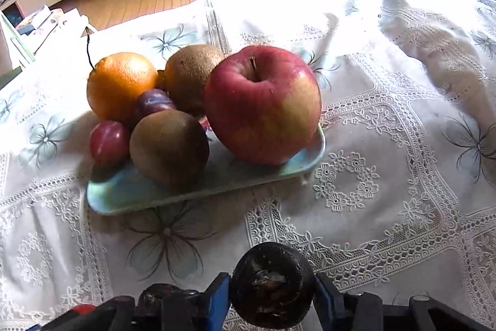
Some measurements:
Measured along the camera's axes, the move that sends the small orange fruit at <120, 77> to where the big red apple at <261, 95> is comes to 118 mm right, 43 mm down and 47 mm back.
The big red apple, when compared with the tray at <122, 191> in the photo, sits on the right.
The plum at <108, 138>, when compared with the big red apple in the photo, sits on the left.
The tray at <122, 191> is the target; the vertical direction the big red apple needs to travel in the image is down.
